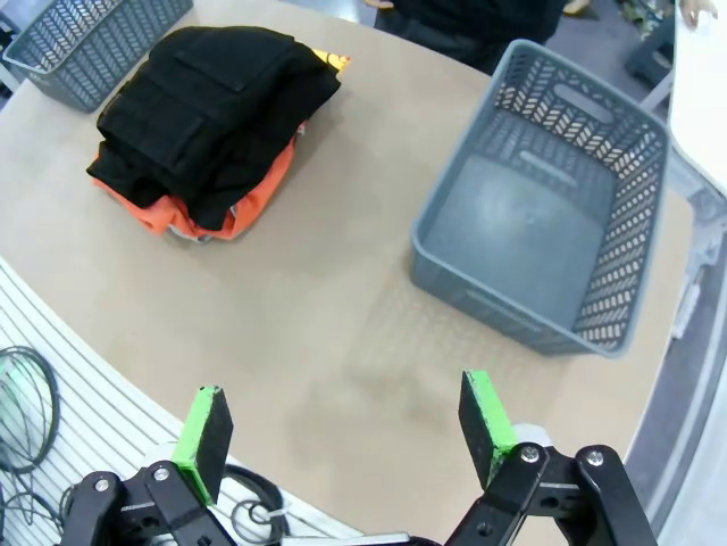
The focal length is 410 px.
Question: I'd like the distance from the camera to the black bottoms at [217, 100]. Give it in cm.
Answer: The depth is 35.1 centimeters.

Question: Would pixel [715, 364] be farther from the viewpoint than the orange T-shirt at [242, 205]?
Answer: yes

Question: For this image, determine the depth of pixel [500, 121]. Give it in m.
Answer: It's about 0.505 meters away.

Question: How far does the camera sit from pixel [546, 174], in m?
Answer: I'd say 0.486 meters.

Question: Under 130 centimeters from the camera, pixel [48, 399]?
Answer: yes

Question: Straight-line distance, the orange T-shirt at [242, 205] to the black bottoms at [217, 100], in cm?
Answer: Best guess: 12.1 centimeters.

